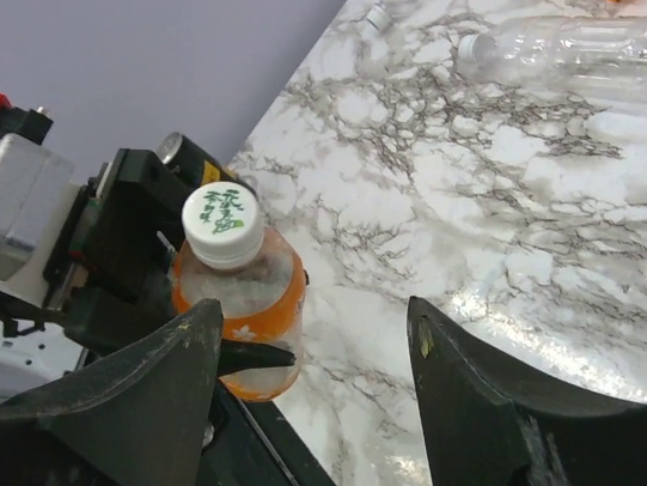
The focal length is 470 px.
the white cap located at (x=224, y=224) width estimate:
30 mm
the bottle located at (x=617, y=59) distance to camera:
434 mm
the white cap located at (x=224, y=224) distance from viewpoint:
182 mm
